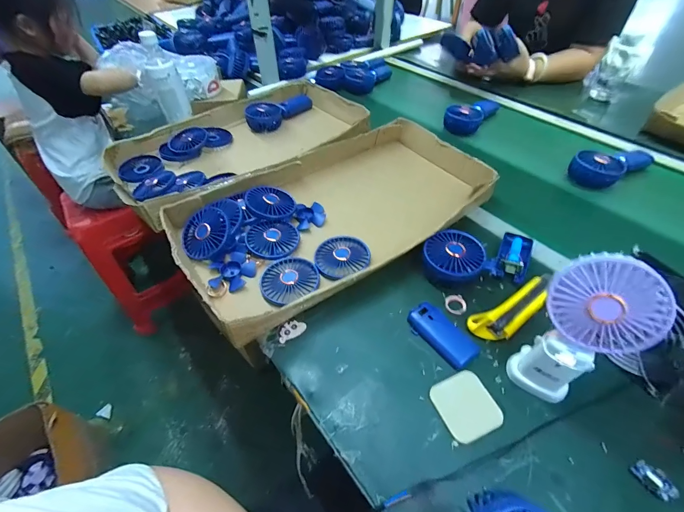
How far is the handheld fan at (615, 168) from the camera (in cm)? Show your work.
Edge pixels: (568, 165), (650, 165)
Actual size ≈ 16.5 cm
Size in pixels = 650 - 568 = 82 px
Focal length ≈ 330 px
Depth = focal length * actual size / size in pixels = 330 * 16.5 / 82 = 66.4 cm
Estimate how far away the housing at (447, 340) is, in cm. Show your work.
Edge pixels: (415, 307), (471, 361)
Actual size ≈ 10.3 cm
Size in pixels = sqrt((471 - 415)^2 + (361 - 307)^2) = 78 px
Depth = focal length * actual size / size in pixels = 330 * 10.3 / 78 = 43.6 cm
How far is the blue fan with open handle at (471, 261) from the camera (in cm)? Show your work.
Edge pixels: (422, 257), (530, 257)
Actual size ≈ 16.5 cm
Size in pixels = 530 - 422 = 108 px
Depth = focal length * actual size / size in pixels = 330 * 16.5 / 108 = 50.4 cm
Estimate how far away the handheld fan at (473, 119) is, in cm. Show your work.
Edge pixels: (443, 116), (499, 108)
Actual size ≈ 14.1 cm
Size in pixels = sqrt((499 - 443)^2 + (116 - 108)^2) = 57 px
Depth = focal length * actual size / size in pixels = 330 * 14.1 / 57 = 81.6 cm
